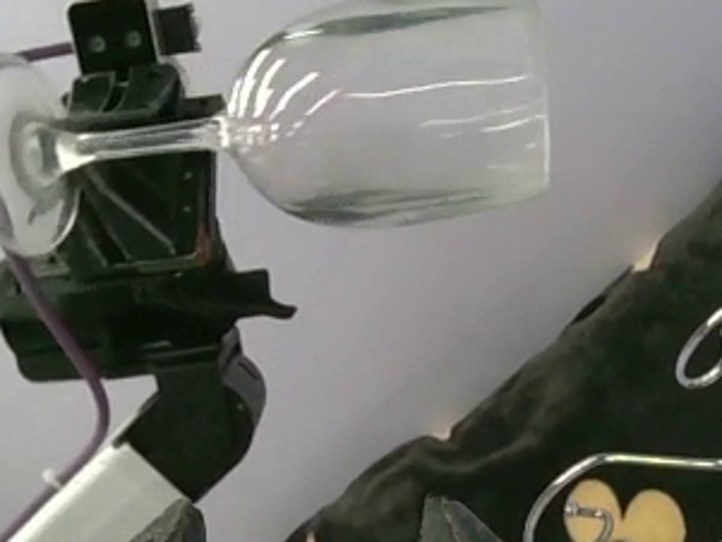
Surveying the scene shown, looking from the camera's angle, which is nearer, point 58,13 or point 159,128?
point 159,128

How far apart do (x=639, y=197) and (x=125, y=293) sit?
1.617 feet

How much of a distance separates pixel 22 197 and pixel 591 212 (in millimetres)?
589

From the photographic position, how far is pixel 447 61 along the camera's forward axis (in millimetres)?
270

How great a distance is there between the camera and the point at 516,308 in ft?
2.752

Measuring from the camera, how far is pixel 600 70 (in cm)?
80.6

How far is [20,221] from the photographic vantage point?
33.1 cm

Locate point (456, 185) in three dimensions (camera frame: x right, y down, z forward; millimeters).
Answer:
(28, -24, 277)

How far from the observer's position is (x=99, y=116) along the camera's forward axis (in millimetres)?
380

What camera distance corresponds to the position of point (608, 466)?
2.130ft

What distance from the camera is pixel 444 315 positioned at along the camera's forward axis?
33.11 inches

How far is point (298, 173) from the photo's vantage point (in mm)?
282

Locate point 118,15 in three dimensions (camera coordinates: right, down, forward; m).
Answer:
(-0.117, -0.122, 0.469)

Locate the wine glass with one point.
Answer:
(392,104)

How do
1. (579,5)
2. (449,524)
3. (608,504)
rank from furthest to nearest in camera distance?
1. (579,5)
2. (608,504)
3. (449,524)

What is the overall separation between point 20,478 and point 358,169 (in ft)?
2.330

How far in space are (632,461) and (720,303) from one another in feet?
0.410

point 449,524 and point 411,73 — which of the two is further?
point 411,73
